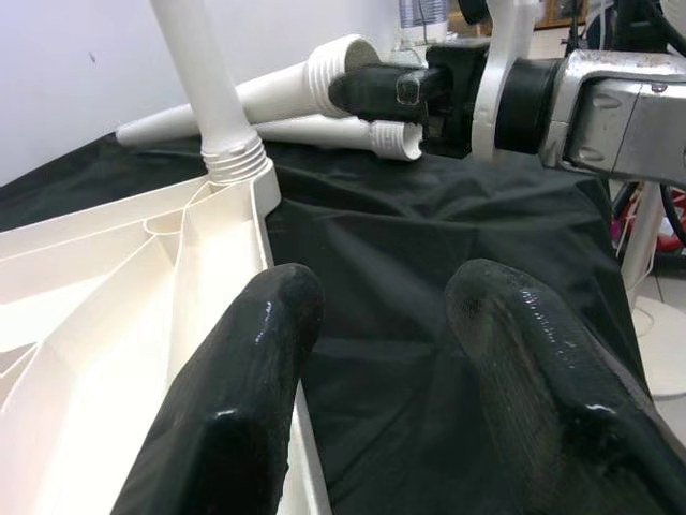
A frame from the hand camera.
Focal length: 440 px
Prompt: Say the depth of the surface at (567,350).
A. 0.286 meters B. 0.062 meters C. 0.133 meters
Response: B

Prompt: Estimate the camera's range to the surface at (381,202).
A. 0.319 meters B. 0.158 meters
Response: A

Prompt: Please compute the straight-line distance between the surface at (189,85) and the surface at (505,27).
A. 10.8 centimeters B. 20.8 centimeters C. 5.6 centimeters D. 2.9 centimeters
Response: B

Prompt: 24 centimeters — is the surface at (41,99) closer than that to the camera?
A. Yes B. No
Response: B

